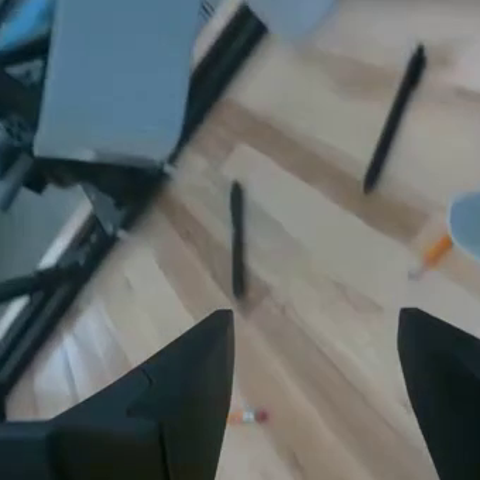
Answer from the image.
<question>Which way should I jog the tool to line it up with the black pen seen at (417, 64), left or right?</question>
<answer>Right</answer>
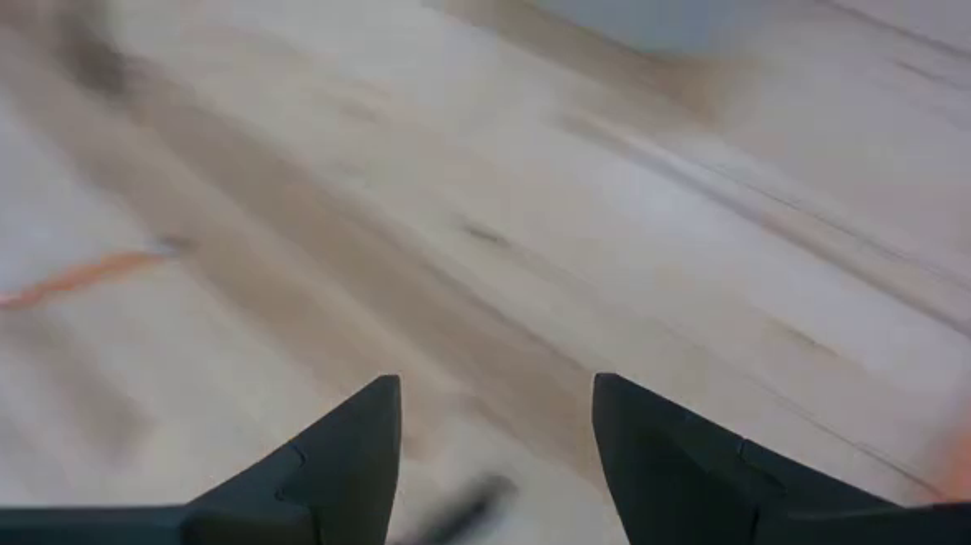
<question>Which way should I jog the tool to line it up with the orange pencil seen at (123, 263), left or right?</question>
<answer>Left</answer>
